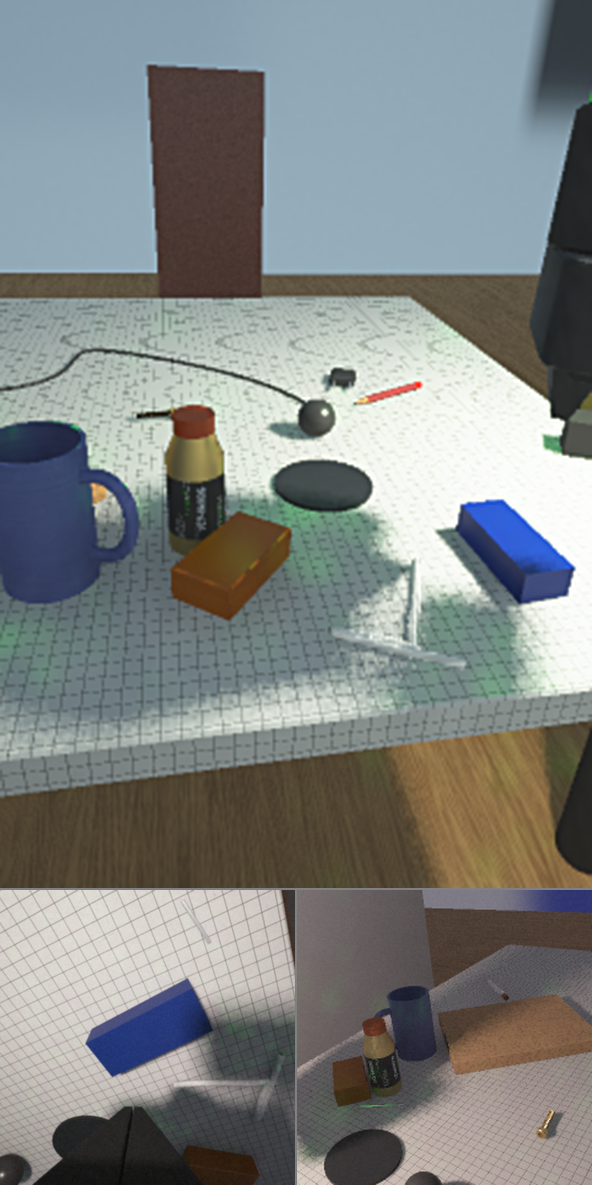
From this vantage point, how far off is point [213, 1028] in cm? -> 22cm.
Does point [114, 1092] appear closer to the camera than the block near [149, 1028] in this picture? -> No.
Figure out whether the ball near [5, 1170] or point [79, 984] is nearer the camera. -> Point [79, 984].
